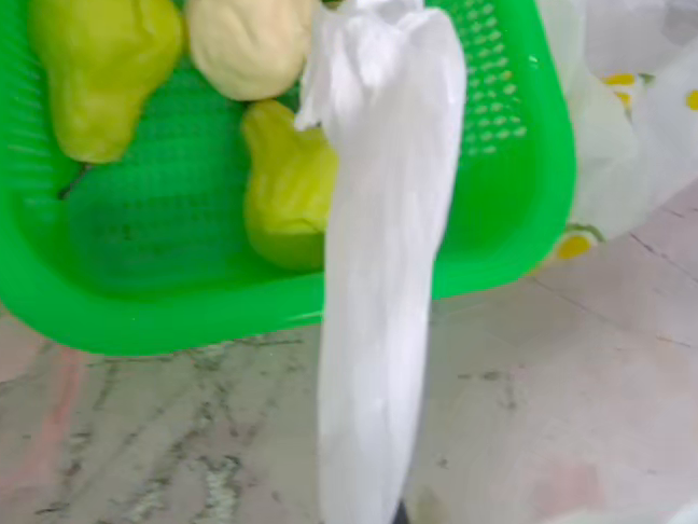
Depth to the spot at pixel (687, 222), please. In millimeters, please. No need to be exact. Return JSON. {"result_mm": 488}
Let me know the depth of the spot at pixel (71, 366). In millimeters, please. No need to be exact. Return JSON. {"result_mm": 345}
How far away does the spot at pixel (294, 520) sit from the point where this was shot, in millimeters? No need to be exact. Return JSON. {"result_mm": 365}
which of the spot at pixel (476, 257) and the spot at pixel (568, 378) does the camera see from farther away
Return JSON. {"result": "spot at pixel (568, 378)"}
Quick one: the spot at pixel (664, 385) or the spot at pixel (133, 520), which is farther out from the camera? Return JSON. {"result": "spot at pixel (664, 385)"}
